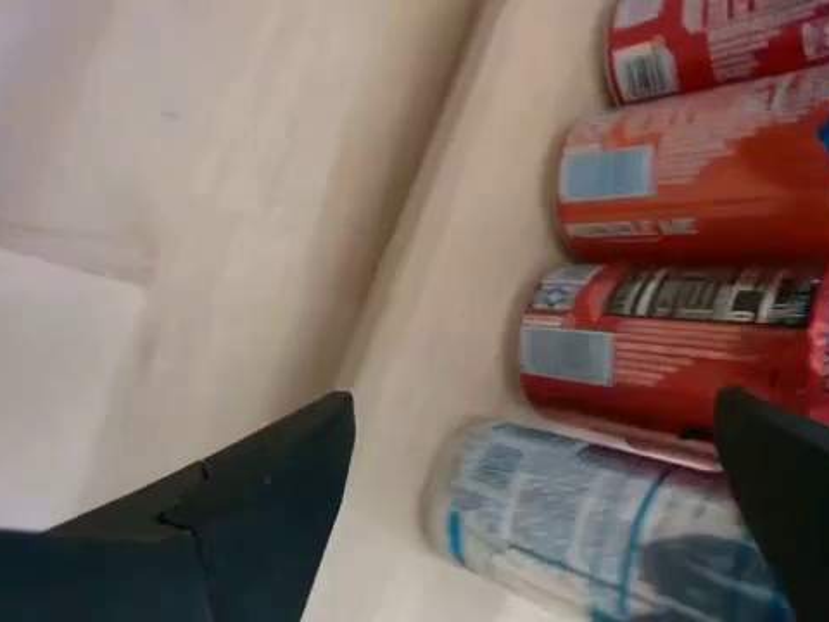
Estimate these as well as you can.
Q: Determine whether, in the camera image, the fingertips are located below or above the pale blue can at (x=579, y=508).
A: Above.
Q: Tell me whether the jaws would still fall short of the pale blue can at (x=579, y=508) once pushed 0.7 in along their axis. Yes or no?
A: Yes.
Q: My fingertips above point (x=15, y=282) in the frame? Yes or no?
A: No.
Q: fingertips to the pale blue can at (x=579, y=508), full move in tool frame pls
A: Right by 1.5 cm, down by 4.8 cm and forward by 3.0 cm.
